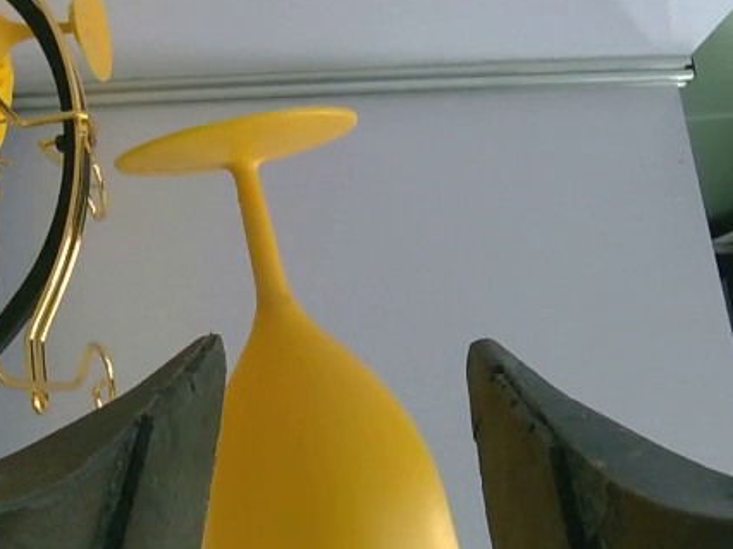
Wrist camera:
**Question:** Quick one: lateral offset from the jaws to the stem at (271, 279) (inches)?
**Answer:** left: 0.9 inches

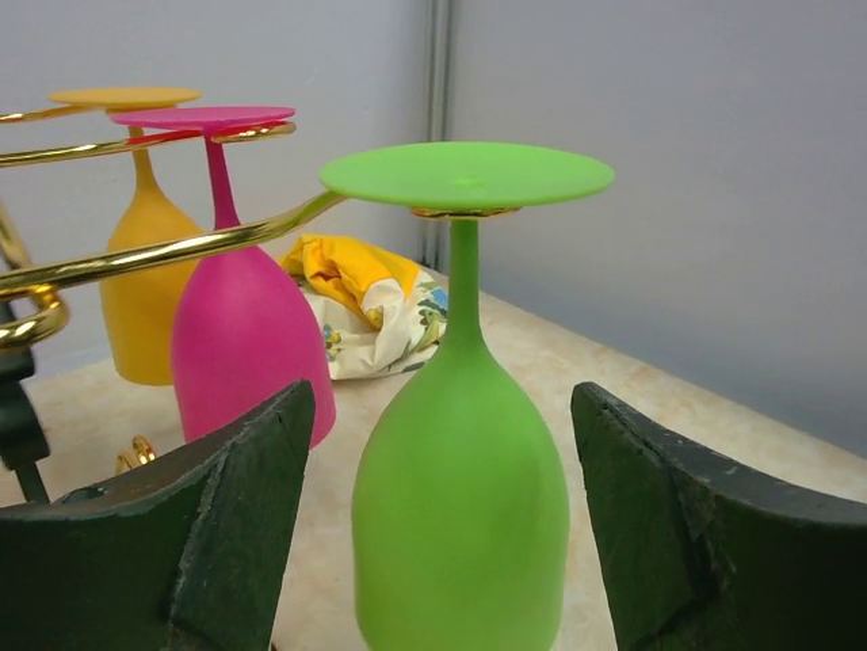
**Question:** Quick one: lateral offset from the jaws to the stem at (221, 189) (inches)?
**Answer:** left: 3.9 inches

